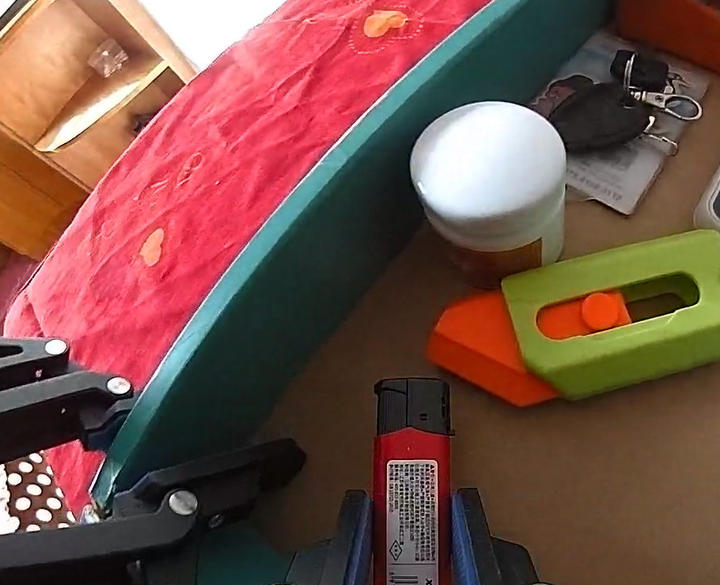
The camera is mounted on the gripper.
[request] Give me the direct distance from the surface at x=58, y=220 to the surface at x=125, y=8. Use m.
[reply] 0.999 m
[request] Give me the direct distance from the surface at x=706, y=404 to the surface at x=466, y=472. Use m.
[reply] 0.074 m
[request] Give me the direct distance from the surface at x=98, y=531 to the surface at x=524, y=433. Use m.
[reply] 0.113 m
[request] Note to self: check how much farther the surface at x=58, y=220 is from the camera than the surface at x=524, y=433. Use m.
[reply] 1.443 m
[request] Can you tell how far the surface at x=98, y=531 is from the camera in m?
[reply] 0.085 m
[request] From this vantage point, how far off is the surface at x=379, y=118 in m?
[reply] 0.127 m
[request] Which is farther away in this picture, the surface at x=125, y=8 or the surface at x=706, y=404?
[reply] the surface at x=125, y=8
